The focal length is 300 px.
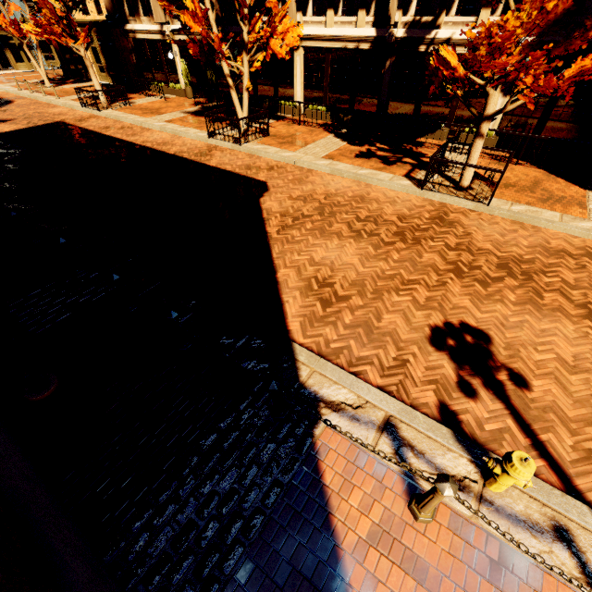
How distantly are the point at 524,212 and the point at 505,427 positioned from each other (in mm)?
7062

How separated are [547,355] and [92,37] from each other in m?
34.5

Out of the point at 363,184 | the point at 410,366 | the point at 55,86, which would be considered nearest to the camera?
the point at 410,366

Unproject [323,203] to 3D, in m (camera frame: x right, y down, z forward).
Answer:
(0.85, -2.91, 9.25)

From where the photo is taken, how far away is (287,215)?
8641 mm

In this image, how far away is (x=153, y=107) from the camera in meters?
18.5

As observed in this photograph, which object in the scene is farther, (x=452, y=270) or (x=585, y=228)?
(x=585, y=228)

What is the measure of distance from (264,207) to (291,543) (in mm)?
7973

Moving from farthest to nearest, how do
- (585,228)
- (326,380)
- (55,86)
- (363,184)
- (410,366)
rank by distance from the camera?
(55,86)
(363,184)
(585,228)
(410,366)
(326,380)

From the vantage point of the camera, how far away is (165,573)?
9.77 feet

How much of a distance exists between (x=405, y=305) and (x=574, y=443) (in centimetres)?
308

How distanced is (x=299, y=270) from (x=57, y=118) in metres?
19.6

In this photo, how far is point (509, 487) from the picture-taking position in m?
3.53

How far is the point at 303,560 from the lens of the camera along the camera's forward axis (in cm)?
307

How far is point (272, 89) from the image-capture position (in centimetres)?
1759

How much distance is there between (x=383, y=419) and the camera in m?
4.12

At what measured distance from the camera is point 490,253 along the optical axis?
7258 mm

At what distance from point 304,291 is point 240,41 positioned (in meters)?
12.3

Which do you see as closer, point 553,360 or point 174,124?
point 553,360

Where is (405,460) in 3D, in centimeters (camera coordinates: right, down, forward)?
(138, 207, 374)

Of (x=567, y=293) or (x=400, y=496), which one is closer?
(x=400, y=496)

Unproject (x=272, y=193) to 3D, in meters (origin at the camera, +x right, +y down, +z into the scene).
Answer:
(-0.78, -3.36, 9.73)

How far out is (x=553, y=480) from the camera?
3701 millimetres
